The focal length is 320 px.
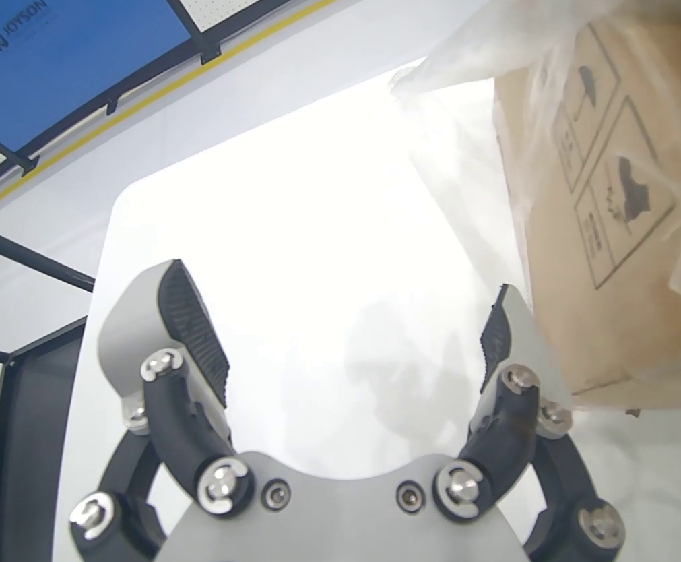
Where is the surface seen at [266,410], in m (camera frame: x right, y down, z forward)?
(-0.053, 0.092, 0.231)

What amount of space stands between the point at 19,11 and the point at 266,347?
2.39 metres

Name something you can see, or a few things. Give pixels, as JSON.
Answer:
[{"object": "box wall", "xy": [629, 184]}]

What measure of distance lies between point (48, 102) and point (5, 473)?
2.21 m

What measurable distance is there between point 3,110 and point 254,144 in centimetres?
252.0

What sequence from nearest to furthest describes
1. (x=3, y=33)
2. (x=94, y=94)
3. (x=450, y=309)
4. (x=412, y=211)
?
1. (x=450, y=309)
2. (x=412, y=211)
3. (x=3, y=33)
4. (x=94, y=94)

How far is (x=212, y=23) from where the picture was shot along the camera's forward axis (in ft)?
5.68

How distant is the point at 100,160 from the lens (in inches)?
69.49

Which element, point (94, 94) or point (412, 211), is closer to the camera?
point (412, 211)

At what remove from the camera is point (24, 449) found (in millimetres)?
568

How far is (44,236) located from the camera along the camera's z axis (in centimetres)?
161.8

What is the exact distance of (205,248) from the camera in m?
0.32

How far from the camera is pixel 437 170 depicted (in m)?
0.27

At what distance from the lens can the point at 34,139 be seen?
6.347 ft

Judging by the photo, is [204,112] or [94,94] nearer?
[204,112]

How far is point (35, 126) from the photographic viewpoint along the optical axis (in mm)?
1878

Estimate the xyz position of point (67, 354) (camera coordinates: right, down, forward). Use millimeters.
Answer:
(-544, 146, 622)

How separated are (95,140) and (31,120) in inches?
16.91
